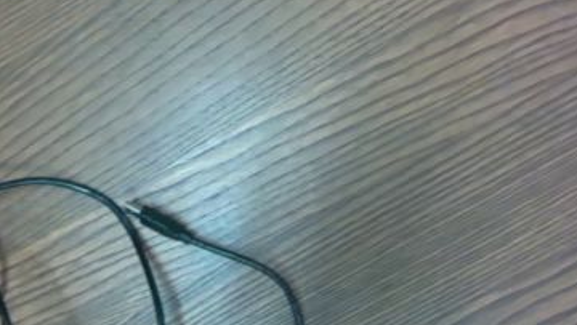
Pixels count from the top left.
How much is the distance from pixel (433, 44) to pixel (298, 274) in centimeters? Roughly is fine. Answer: A straight line from pixel (433, 44) to pixel (298, 274) would be 17 cm long.
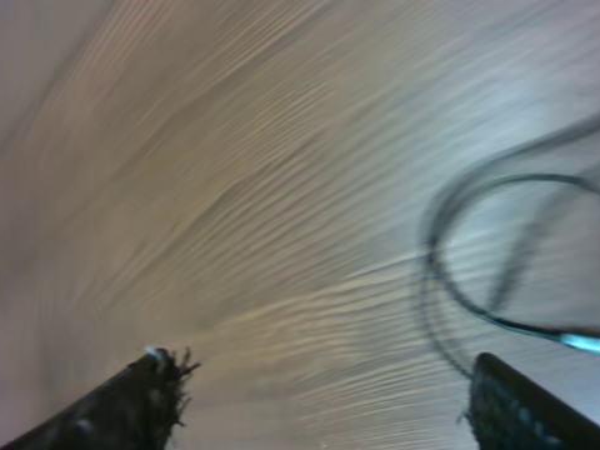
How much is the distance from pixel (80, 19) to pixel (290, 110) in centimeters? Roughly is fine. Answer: A straight line from pixel (80, 19) to pixel (290, 110) would be 31 cm long.
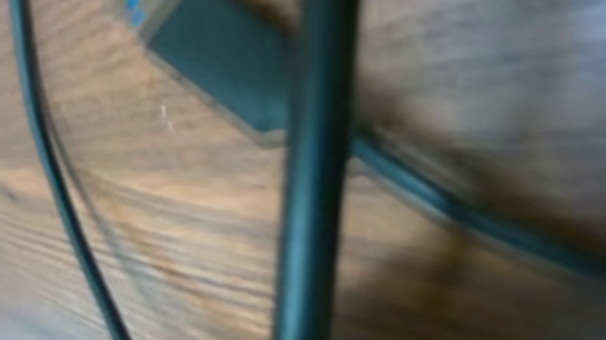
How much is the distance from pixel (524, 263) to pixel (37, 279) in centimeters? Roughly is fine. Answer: A straight line from pixel (524, 263) to pixel (37, 279) would be 17 cm long.
